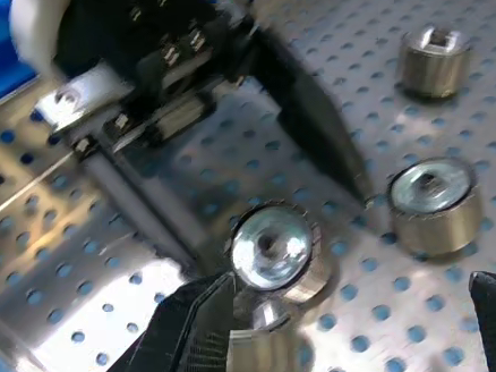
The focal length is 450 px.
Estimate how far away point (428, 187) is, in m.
0.174
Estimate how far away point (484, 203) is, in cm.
19.5
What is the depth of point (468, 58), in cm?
22.1
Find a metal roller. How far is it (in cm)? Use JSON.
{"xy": [435, 204], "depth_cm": 16.8}
